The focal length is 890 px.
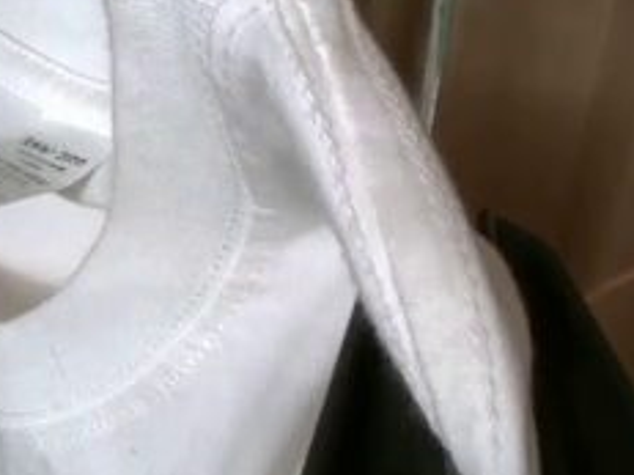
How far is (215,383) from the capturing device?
0.515 ft

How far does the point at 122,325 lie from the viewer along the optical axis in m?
0.168

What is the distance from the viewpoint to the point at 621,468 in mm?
86

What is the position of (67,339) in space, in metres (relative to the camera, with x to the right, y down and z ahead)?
(-0.049, 0.020, 0.181)

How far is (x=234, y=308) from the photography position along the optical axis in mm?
150

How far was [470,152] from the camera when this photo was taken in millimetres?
748

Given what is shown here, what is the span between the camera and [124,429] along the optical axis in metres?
0.176

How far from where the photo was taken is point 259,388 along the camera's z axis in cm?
15.1

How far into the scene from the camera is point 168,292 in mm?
157

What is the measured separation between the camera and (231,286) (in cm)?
14.9
